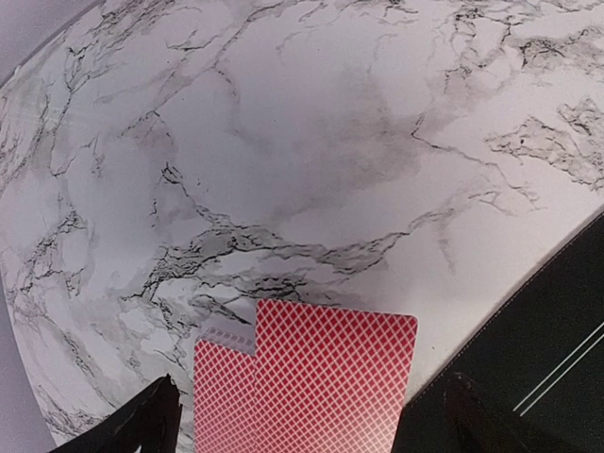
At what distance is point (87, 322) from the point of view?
176mm

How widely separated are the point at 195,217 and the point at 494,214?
134 mm

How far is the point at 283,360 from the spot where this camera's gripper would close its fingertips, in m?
0.032

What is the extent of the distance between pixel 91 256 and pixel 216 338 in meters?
0.105

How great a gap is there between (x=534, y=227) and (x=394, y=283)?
0.066 meters

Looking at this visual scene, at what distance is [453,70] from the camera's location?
0.114 m

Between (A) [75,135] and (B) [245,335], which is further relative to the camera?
(A) [75,135]

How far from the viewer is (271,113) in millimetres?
134

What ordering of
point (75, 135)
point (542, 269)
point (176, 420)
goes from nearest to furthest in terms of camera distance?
1. point (176, 420)
2. point (542, 269)
3. point (75, 135)

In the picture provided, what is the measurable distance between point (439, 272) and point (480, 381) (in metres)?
0.056

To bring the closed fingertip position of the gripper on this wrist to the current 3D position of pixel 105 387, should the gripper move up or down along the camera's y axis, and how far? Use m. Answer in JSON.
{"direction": "down", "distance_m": 0.058}

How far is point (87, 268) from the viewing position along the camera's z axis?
0.562 ft

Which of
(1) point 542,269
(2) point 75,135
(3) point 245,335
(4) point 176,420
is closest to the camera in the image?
(4) point 176,420

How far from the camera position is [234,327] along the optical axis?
0.481 feet

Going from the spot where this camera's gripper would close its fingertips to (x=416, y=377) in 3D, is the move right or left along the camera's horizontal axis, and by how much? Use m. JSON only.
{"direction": "right", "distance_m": 0.048}

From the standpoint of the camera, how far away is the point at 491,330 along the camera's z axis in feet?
0.381

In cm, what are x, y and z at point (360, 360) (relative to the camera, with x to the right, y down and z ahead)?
(2.0, 4.9, 11.6)

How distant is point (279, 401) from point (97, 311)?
0.443ft

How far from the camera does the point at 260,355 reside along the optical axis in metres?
0.125

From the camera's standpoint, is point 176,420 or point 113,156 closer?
point 176,420

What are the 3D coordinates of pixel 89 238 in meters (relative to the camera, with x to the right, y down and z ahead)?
(-0.138, 0.003, 0.169)

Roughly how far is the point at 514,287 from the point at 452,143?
66mm

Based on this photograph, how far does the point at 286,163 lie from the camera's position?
0.134 metres

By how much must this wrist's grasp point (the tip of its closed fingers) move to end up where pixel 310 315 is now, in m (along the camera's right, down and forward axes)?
(0.000, -0.022, 0.026)

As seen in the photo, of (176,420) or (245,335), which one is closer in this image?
(176,420)

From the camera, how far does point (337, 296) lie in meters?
0.134

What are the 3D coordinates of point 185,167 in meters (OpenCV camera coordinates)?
(-0.060, -0.032, 0.147)
